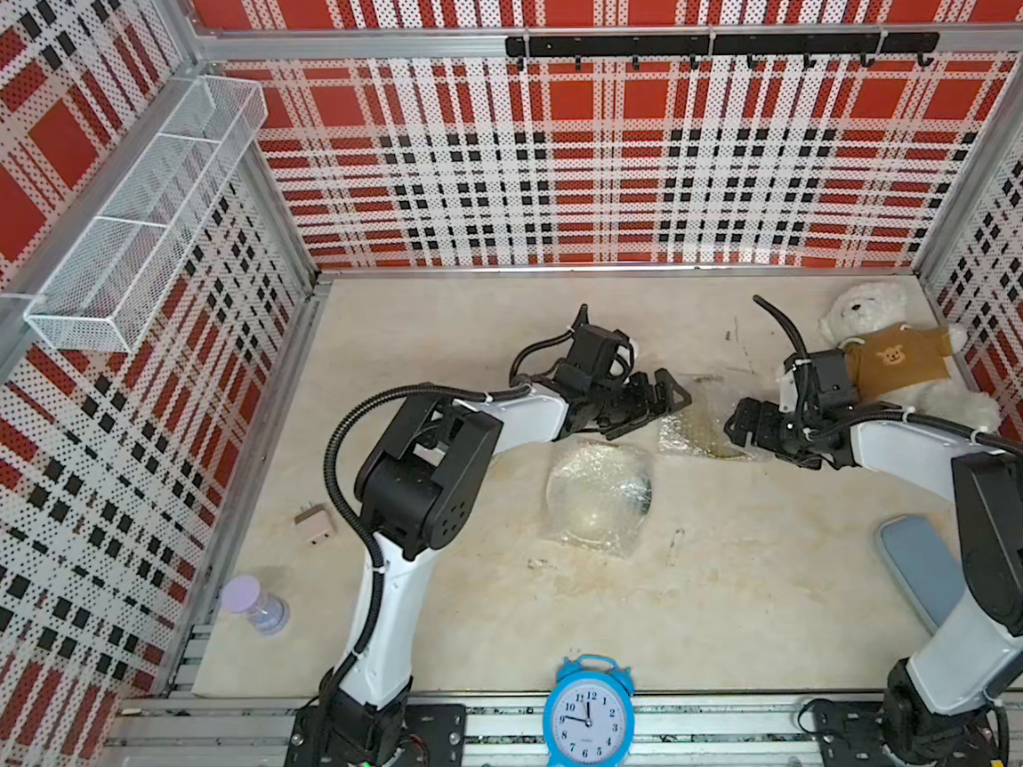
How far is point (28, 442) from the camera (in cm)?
65.5
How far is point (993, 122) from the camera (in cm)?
102.3
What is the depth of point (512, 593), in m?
0.858
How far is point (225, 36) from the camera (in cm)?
90.2
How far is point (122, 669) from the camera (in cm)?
78.5
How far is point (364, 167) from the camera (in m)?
1.098
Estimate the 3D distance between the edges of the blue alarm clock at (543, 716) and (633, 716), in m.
0.103
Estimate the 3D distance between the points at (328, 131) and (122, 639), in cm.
75.2
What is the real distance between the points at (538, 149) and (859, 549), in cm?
78.2
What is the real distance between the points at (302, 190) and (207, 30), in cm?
28.3
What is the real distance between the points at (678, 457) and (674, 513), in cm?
8.5
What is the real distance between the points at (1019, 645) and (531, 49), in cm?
85.9
